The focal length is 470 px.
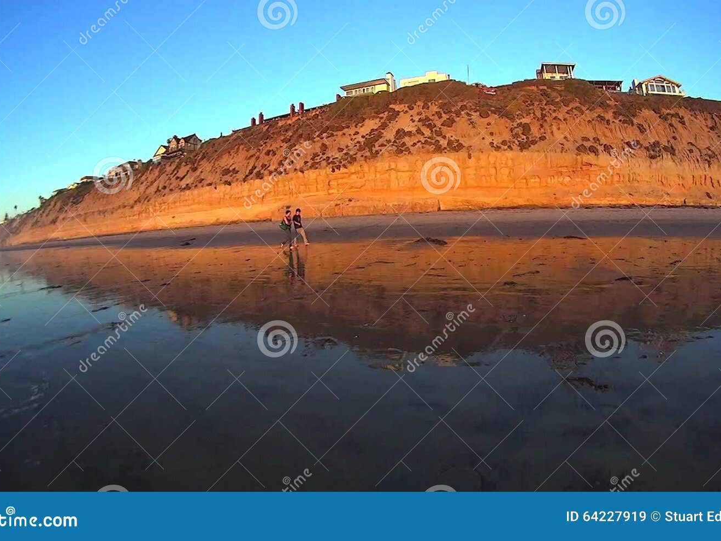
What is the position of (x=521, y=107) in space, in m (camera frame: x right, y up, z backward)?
(14.86, 15.02, -43.04)

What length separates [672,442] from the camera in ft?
10.7

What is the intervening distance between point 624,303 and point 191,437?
6.58 metres

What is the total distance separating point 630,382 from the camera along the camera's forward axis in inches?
168

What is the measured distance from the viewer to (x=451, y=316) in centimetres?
691

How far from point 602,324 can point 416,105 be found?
42781mm

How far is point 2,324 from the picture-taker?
8616 millimetres

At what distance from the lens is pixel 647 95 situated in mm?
46513

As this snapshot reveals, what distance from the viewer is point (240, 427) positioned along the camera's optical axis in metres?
3.83

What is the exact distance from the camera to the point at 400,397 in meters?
4.20

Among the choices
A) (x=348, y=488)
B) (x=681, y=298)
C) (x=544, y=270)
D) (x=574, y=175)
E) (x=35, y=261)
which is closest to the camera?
(x=348, y=488)

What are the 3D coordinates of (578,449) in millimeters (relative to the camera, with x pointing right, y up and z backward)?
(1508, -1237, -3221)

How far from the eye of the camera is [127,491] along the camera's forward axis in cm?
320

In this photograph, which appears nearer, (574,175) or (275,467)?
(275,467)

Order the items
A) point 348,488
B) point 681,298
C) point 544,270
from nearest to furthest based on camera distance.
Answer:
point 348,488 → point 681,298 → point 544,270

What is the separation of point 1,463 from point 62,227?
7114 centimetres

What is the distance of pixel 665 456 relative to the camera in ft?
10.2

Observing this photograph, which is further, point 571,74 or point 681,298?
point 571,74

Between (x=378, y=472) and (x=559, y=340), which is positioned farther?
(x=559, y=340)

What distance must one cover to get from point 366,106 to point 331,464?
47.8m

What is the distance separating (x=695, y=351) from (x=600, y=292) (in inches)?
123

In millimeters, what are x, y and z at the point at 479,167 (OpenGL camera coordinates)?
(9488, 8229, -37213)

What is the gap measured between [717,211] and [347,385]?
33.3 m
